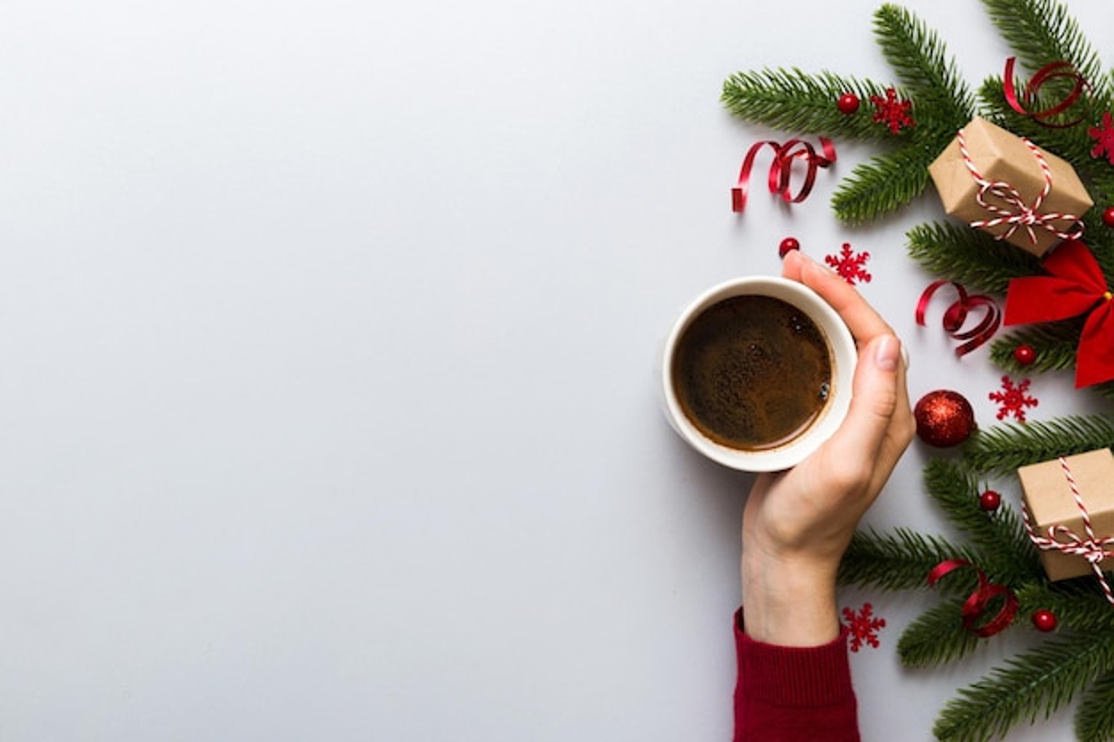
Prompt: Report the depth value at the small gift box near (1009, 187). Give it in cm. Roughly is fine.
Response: 76

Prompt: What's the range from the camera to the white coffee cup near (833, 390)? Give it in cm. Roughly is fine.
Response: 77

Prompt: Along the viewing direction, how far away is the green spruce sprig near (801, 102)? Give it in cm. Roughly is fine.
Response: 79

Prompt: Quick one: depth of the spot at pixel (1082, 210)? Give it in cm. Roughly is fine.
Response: 77

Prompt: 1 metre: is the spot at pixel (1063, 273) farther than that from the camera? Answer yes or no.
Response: No.

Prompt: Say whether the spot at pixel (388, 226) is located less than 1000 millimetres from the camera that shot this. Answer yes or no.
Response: Yes.

